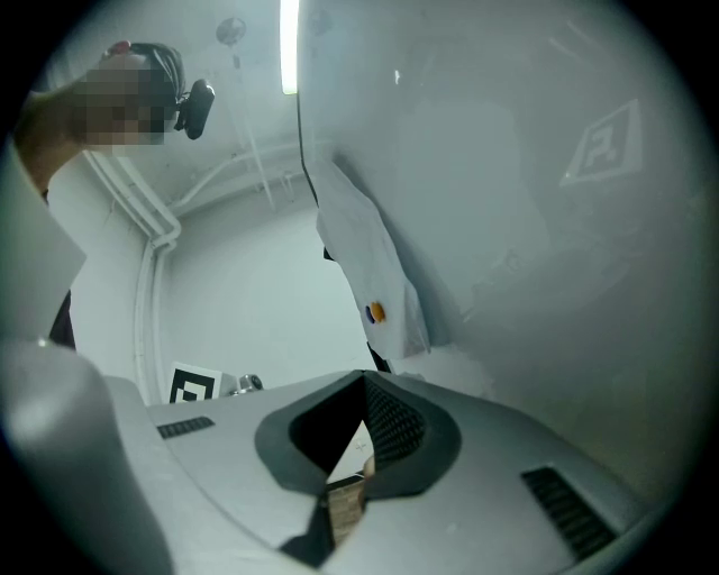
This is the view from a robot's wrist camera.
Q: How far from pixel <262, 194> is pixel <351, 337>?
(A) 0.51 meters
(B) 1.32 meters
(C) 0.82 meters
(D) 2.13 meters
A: D
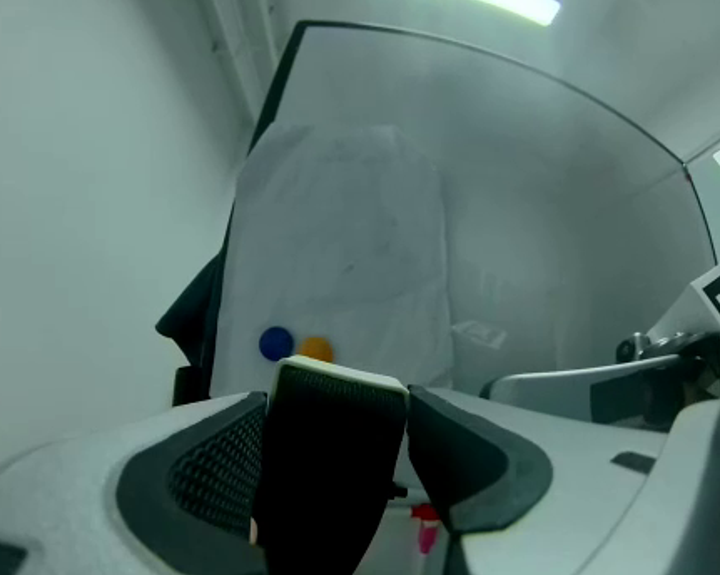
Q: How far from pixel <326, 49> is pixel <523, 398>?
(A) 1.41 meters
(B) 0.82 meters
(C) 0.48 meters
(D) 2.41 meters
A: C
